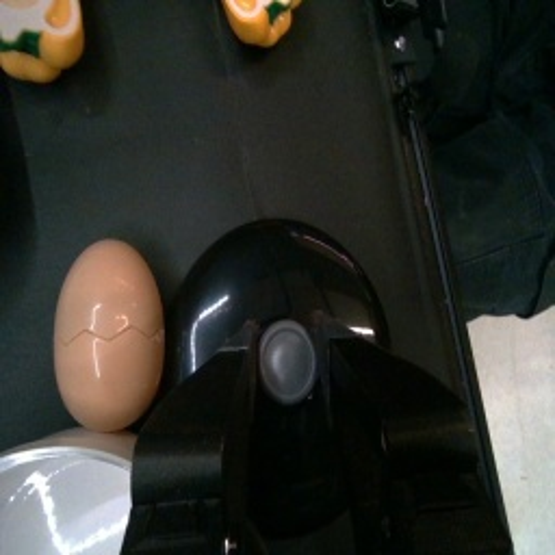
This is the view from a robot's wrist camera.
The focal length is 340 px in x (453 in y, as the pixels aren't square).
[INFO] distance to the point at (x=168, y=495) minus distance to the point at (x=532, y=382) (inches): -34.6
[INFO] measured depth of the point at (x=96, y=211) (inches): 6.9
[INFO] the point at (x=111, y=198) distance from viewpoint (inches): 7.0
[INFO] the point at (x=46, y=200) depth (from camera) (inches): 6.6
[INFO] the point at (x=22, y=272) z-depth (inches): 6.4
